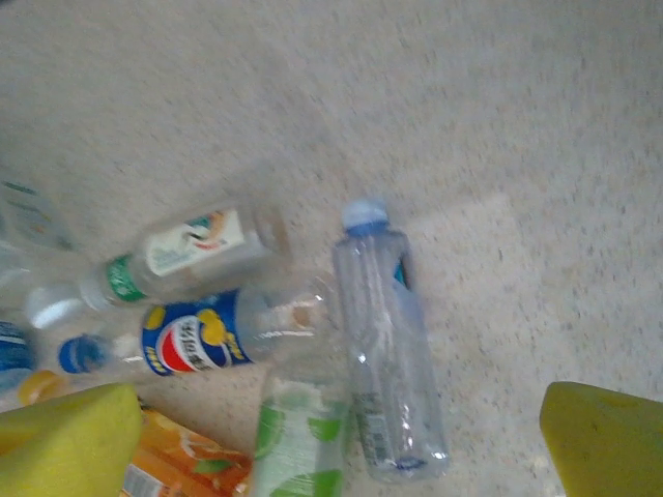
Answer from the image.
How far should the jaws open to grab the blue-labelled bottle @ <263, 320>?
1) 49 mm
2) 32 mm
1)

Camera-to-blue-labelled bottle @ <263, 320> range?
1) 777 mm
2) 272 mm
3) 460 mm
2)

